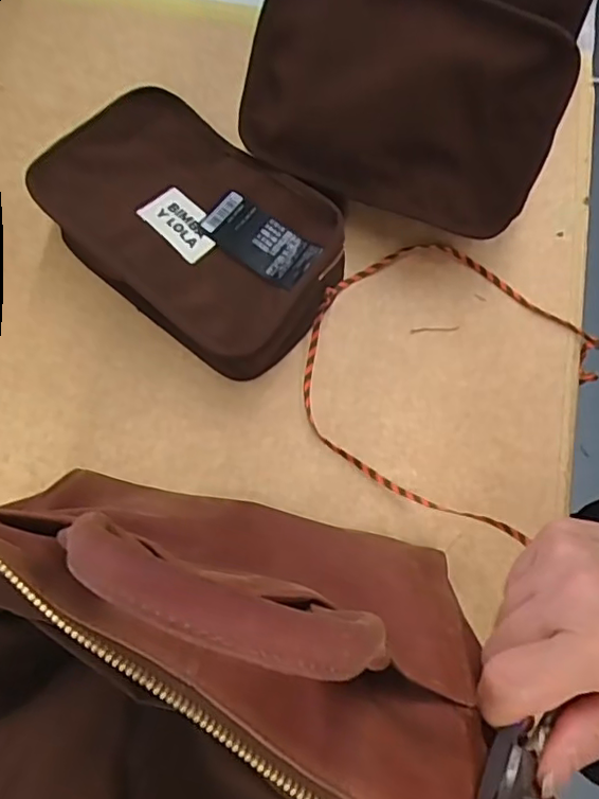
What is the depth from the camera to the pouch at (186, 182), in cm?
41.2
